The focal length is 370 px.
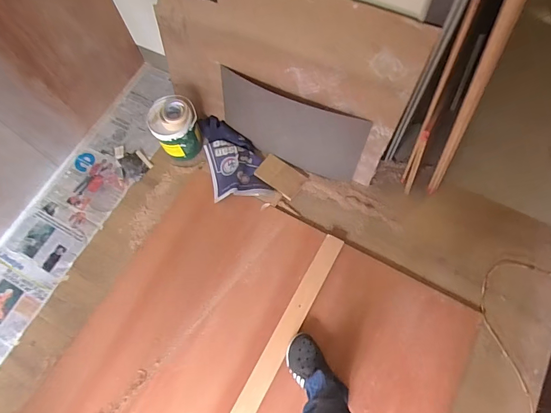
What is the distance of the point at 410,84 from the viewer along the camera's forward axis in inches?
40.55

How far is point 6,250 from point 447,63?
1.590m

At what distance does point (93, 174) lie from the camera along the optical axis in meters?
1.520

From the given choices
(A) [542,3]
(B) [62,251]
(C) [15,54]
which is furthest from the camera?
(A) [542,3]

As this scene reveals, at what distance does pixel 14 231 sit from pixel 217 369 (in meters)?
0.931

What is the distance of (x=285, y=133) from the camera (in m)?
1.418

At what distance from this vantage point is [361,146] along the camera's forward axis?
4.578 ft

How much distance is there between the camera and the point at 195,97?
1.522 m

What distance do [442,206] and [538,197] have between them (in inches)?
16.06

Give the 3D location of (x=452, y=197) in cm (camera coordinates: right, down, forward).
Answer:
(66.7, -3.5, 138.5)

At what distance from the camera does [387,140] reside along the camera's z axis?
4.113 ft

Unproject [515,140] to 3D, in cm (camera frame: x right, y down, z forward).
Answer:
(93.7, -25.7, 144.0)

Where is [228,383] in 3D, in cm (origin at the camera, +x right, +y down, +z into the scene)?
(-15.6, 58.8, 122.5)

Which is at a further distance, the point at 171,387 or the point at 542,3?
the point at 542,3

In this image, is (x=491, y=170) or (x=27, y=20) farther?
(x=491, y=170)

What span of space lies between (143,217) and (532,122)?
5.114ft

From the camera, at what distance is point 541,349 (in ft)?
4.002

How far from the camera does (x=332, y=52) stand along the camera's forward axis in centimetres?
107.9

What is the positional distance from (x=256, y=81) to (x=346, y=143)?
1.343ft

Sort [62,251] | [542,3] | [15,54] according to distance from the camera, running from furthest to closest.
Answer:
1. [542,3]
2. [62,251]
3. [15,54]

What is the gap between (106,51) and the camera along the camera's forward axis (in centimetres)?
151.0

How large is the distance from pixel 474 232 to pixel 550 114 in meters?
0.543
